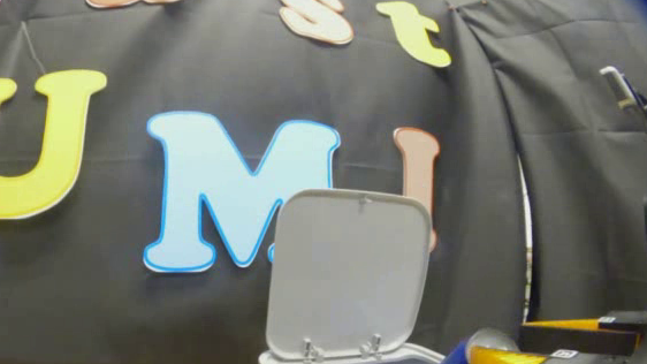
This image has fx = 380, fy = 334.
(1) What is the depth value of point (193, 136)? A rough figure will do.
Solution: 70 centimetres
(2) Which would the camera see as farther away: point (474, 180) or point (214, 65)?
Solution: point (474, 180)
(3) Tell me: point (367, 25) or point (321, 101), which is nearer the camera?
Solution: point (321, 101)
